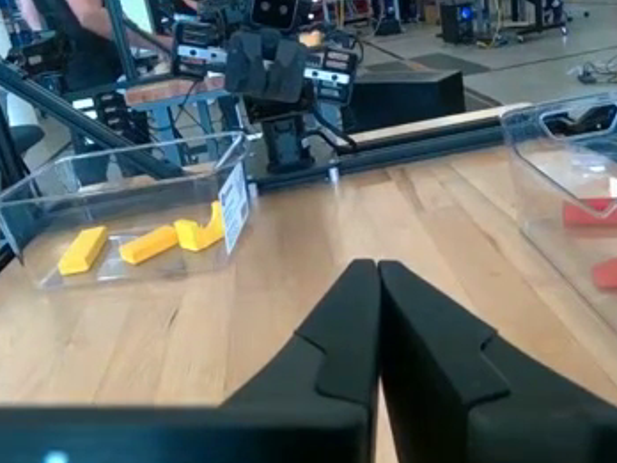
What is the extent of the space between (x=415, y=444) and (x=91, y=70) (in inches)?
86.26

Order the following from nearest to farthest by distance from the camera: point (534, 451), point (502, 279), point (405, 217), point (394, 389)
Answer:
1. point (534, 451)
2. point (394, 389)
3. point (502, 279)
4. point (405, 217)

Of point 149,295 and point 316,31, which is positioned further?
point 316,31

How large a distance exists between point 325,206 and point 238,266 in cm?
15.3

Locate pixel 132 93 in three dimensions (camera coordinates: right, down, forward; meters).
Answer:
(-0.605, -0.477, 1.964)

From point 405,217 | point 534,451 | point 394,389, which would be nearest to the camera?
point 534,451

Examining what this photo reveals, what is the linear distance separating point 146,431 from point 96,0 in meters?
2.25

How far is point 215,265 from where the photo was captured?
56.9 centimetres

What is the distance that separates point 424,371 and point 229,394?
13.11 inches

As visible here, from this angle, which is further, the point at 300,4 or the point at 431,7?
the point at 431,7

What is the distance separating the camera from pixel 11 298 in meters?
0.59

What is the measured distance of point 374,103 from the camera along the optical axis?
2714 mm

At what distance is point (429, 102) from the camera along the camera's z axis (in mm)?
2597

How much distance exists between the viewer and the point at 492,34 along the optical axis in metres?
5.37

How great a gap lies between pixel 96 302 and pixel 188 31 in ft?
0.91

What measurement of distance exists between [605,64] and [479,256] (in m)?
4.40

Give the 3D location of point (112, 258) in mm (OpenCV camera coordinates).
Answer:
(-211, 28, 628)

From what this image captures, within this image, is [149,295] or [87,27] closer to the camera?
[149,295]

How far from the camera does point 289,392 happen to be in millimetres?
63

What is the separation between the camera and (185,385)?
16.05 inches

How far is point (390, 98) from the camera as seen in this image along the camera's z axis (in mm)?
2673

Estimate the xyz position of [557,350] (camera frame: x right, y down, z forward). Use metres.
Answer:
(0.160, 0.076, 0.369)

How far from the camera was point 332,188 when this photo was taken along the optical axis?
0.72 m
